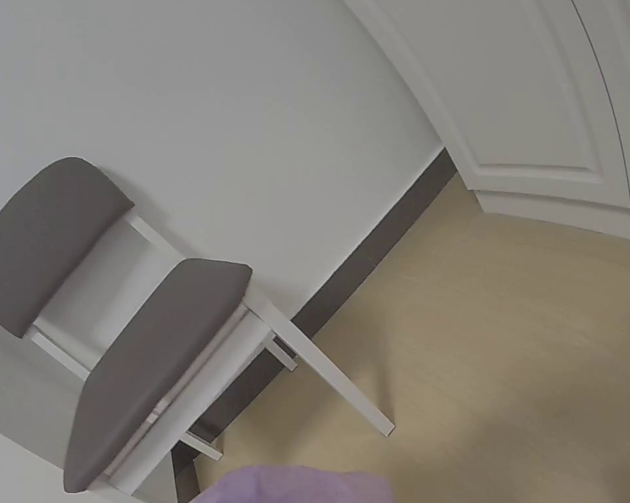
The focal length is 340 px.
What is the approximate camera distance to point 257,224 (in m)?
0.842

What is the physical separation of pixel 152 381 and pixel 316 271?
2.082ft

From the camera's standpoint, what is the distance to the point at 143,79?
675 mm

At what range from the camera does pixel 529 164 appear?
661 mm

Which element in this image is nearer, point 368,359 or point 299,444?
point 299,444

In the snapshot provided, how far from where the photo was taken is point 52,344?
562 mm

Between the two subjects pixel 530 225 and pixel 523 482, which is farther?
pixel 530 225

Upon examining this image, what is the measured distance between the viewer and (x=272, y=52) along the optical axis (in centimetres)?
80.1

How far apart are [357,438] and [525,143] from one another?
2.159 feet

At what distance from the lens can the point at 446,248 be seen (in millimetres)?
895

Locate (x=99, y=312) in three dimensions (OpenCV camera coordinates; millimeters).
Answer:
(-500, 126, 681)

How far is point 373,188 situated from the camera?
0.984 metres

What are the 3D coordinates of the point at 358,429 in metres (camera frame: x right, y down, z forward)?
(0.101, 0.350, 0.635)

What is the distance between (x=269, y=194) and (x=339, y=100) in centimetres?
31.5

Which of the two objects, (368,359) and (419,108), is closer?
(368,359)

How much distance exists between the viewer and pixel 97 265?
0.672 metres

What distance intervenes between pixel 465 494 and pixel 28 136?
1062 mm

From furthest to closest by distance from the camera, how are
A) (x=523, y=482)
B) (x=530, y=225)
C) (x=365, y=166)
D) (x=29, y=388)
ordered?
(x=365, y=166)
(x=530, y=225)
(x=29, y=388)
(x=523, y=482)

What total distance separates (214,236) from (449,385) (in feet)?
1.972

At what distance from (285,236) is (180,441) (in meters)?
0.646

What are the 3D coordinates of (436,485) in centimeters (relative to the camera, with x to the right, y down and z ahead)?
(21.7, 35.7, 46.4)

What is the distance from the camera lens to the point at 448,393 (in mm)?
588

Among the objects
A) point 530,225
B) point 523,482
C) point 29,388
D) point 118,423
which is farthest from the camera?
point 530,225
